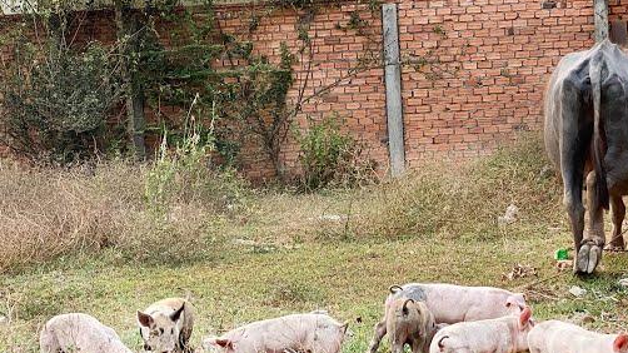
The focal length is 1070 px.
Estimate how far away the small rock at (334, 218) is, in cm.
1085.2
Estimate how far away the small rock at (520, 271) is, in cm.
768.4
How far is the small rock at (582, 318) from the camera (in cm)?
627.0
